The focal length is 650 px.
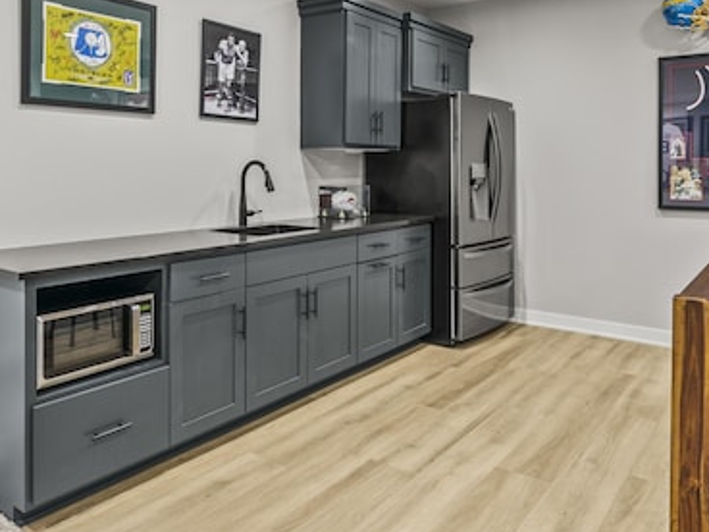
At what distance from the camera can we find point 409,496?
2.52 meters

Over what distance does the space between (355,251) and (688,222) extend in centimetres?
239

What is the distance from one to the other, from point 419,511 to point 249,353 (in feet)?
3.58

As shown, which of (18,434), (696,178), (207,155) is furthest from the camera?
(696,178)

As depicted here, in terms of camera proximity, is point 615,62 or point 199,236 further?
point 615,62

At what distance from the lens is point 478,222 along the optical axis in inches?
179

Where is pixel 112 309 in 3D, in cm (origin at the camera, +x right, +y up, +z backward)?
(-94, -16, -255)

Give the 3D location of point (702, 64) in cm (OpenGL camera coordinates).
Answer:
(231, 134, -426)

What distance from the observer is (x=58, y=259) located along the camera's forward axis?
246cm

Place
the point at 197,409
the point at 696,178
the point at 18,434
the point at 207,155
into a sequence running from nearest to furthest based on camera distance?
1. the point at 18,434
2. the point at 197,409
3. the point at 207,155
4. the point at 696,178

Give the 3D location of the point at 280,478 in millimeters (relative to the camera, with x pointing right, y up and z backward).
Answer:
(-294, -839, -2642)

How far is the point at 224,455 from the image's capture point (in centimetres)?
284

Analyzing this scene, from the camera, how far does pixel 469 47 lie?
5240 millimetres

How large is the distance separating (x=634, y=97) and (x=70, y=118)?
3.70 m

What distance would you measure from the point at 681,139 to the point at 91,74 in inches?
146

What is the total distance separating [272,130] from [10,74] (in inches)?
64.7

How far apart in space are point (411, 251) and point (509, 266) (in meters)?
1.08

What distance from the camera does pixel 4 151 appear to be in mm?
2718

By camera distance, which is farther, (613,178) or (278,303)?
(613,178)

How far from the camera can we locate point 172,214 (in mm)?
3462

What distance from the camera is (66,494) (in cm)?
240

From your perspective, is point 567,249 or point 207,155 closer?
point 207,155

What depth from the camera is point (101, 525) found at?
2304 mm
